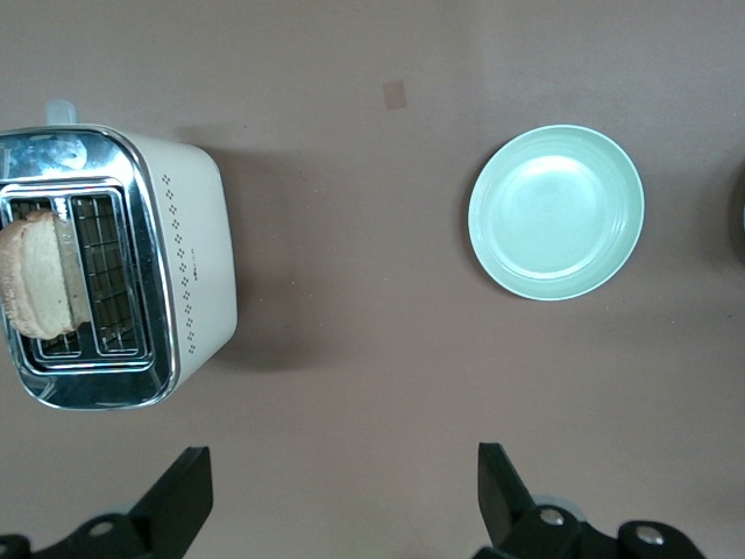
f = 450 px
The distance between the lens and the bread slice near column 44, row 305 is 13.9 in.
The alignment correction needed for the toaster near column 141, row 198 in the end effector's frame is 7.1 in to the left and 4.5 in up.
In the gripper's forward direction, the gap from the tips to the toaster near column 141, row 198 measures 8.3 in.
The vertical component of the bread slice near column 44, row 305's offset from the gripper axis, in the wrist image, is 1.1 in up.
